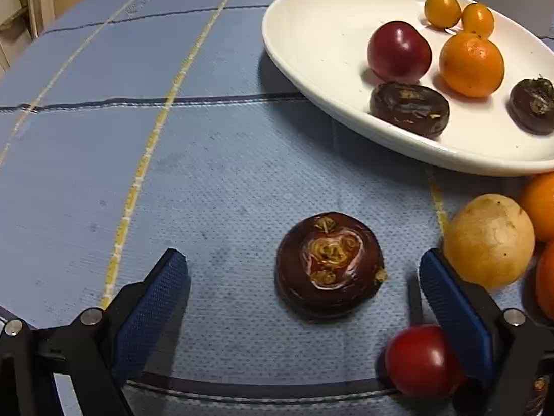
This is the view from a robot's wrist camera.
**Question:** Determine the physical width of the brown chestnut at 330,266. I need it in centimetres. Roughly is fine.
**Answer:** 4 cm wide.

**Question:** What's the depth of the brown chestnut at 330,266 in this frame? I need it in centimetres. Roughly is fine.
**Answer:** 11 cm, roughly.

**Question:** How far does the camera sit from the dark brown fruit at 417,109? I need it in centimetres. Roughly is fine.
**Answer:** About 14 cm.

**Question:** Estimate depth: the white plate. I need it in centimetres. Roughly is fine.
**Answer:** Approximately 23 cm.

